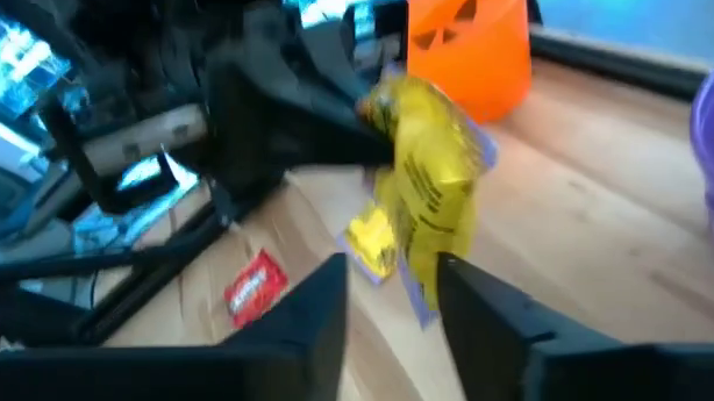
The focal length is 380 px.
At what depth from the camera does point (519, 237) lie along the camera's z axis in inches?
12.54

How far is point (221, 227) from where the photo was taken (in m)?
0.549

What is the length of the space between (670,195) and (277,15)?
299mm

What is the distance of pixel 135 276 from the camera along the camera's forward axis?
0.579 meters

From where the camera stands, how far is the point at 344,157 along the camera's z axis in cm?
14.8

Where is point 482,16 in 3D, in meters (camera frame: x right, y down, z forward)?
(0.142, -0.209, 0.426)

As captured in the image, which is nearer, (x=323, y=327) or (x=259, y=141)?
(x=323, y=327)

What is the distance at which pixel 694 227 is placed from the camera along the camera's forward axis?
0.839 feet

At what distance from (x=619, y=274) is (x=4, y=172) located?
3.695 m

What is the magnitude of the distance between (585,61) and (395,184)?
1.156 ft

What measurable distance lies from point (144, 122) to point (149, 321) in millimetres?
480

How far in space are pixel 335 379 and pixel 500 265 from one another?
0.263 m

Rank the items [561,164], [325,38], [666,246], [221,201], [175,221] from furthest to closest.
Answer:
[175,221] → [221,201] → [561,164] → [666,246] → [325,38]

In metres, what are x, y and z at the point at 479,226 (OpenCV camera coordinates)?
(0.113, 0.024, 0.346)

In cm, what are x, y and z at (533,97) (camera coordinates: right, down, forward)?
(18.7, -11.0, 39.7)

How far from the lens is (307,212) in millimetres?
487

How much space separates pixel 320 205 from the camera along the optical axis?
480mm

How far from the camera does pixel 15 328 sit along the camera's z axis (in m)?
0.504

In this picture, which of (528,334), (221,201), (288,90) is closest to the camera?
(528,334)

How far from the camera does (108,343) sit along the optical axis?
558 mm

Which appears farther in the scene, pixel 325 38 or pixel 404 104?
pixel 325 38

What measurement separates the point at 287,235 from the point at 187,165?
1.026 feet
